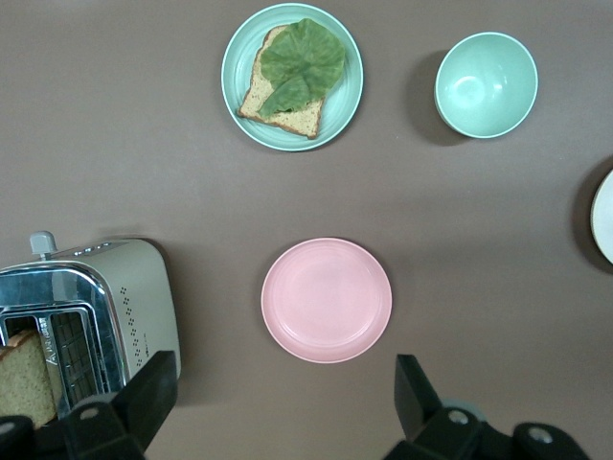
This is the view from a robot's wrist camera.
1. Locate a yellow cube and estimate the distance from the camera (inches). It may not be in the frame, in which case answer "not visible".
not visible
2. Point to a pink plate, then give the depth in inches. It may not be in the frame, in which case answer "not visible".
326,300, 23 inches
